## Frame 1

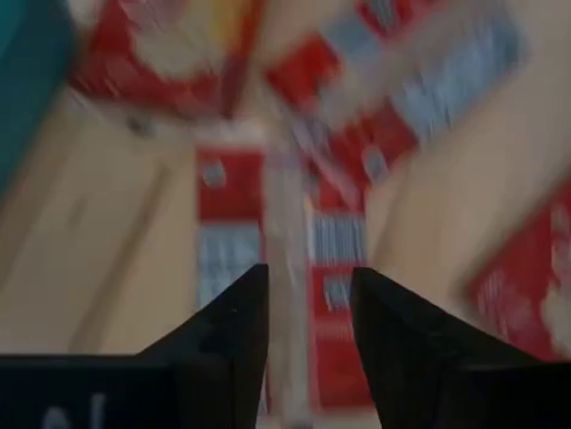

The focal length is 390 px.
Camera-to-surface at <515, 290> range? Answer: Close to 8.9 inches.
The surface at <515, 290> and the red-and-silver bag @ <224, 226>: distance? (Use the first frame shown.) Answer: They're about 7.0 inches apart.
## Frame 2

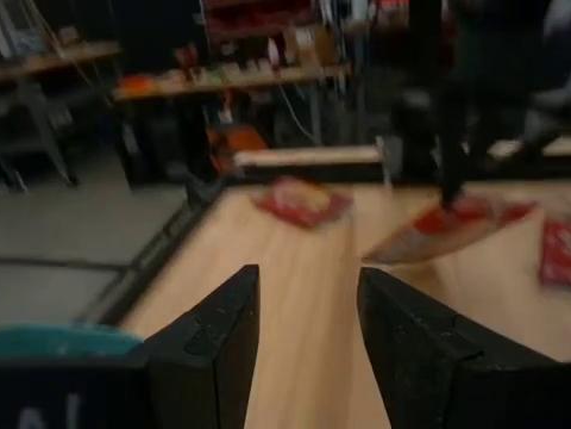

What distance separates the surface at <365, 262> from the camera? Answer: The camera is 19.7 inches from the surface at <365, 262>.
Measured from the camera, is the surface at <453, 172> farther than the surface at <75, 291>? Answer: nope
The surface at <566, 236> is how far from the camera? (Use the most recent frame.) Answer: Roughly 18.6 inches.
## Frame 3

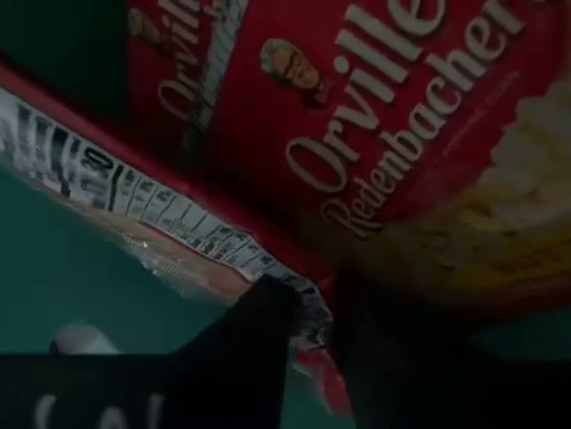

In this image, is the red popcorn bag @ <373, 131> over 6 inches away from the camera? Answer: nope
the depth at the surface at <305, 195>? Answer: Estimated at 3.7 inches.
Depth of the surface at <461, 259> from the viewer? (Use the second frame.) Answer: Roughly 18.9 inches.
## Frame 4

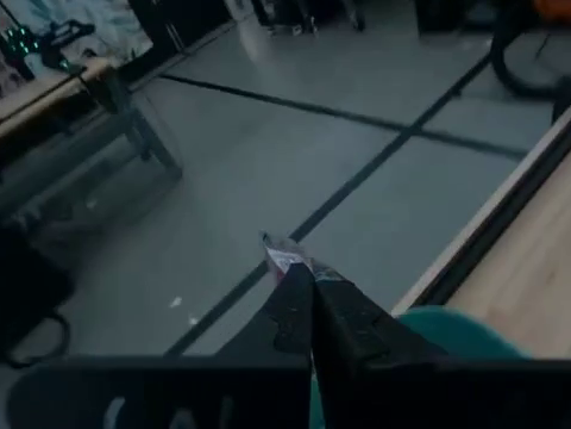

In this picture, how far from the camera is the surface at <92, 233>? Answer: It's 97.7 inches away.
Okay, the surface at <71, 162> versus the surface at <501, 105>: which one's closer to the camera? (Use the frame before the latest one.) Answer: That would be the surface at <501, 105>.
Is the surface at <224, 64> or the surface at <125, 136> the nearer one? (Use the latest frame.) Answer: The surface at <125, 136> is closer to the camera.
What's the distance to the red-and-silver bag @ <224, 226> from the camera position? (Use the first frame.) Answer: I'd estimate 9.3 inches.
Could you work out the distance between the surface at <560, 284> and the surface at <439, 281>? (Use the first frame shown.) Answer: About 2.7 inches apart.
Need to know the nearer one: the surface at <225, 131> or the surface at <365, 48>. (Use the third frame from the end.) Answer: The surface at <365, 48>, by the look of it.
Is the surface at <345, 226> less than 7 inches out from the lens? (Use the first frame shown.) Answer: nope
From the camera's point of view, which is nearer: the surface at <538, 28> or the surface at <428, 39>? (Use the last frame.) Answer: The surface at <538, 28> is nearer the lens.
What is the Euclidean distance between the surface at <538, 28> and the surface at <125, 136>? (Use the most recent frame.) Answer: Estimated: 102.7 inches.
